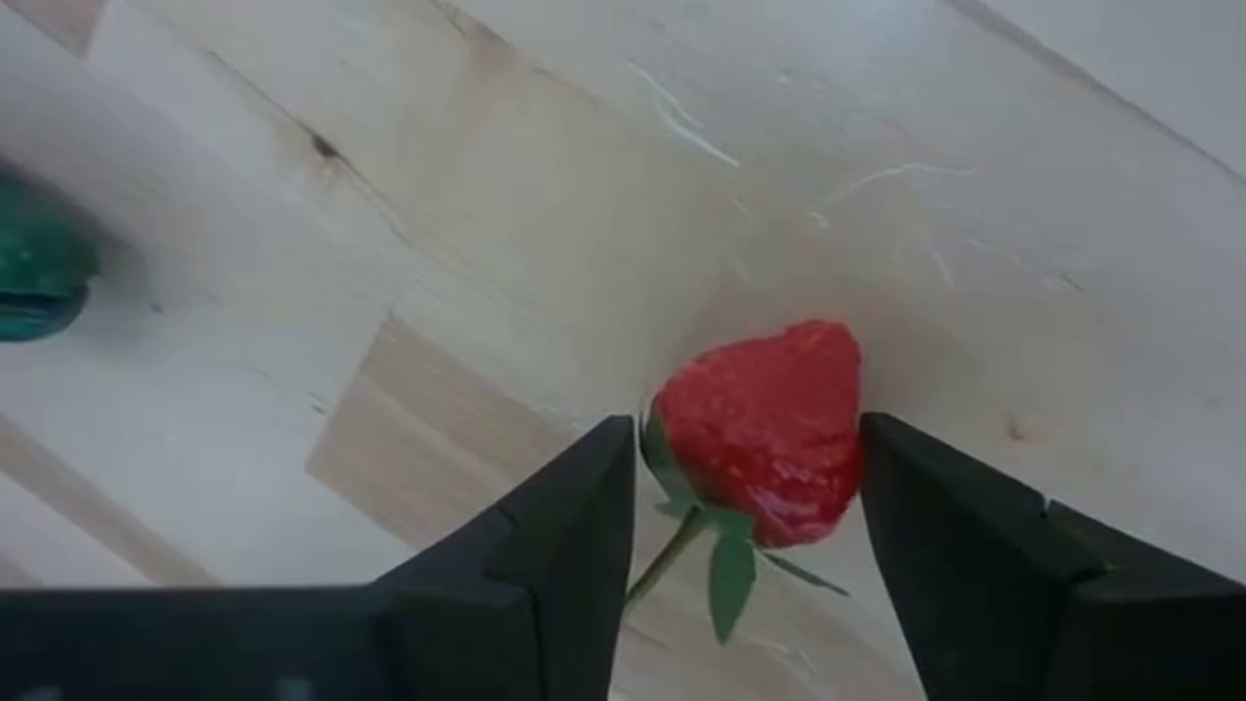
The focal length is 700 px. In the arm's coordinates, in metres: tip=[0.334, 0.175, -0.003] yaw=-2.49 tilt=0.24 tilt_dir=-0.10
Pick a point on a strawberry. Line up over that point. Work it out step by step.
Strawberry: pixel (753, 437)
Going straight down, the gripper lands at: (749, 437)
Error right in the image ≈ 0.002 m
Error up in the image ≈ 0.006 m
Image right, in the arm's axes = (cos(yaw), sin(yaw)) = (cos(-2.49), sin(-2.49)) = (-0.795, -0.606)
Image up, in the arm's axes = (-sin(yaw), cos(yaw)) = (0.606, -0.795)
Move = error right × image right + error up × image up = 0.002 × (-0.795, -0.606) + 0.006 × (0.606, -0.795) = (0.002, -0.006) m
Goal = tip + move = (0.334, 0.175) + (0.002, -0.006) = (0.336, 0.169) m
Distance to move = √(0.002² + (-0.006)²) = 0.006 m
Lined up to begin with (within 0.02 m)? 0.006 < 0.02, so yes
